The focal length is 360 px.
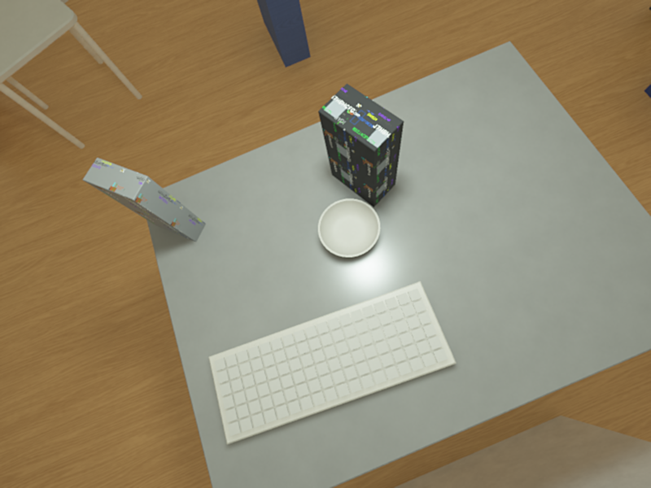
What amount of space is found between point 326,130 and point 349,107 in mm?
50

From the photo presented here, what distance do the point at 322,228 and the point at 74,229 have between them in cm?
155.8

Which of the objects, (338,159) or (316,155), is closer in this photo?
(338,159)

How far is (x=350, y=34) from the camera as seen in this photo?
1800mm

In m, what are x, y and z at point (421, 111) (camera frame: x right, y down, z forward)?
(0.181, -0.252, 0.672)

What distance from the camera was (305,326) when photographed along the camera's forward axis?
0.561m

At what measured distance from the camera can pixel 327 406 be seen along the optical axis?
0.522 metres

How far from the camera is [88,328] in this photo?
1487 mm

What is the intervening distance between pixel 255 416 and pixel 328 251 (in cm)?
27.9

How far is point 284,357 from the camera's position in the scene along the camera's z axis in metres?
0.548

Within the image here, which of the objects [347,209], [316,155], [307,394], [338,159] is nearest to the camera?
[307,394]

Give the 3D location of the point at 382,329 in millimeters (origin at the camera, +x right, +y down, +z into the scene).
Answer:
(88, 132, 545)

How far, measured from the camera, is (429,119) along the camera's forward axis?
0.665 meters

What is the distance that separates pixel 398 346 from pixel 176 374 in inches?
45.35

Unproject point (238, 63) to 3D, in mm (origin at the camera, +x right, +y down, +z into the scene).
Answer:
(-451, -930, 1833)

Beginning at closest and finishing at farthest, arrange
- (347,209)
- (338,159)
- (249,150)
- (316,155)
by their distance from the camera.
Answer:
(338,159) → (347,209) → (316,155) → (249,150)

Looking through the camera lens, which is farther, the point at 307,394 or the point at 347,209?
the point at 347,209

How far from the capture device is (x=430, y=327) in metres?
0.535

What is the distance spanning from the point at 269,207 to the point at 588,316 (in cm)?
53.7

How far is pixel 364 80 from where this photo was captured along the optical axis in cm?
170.2

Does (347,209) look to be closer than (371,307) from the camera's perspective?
No

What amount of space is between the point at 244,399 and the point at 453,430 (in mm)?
307

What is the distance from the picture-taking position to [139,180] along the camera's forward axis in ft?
1.582
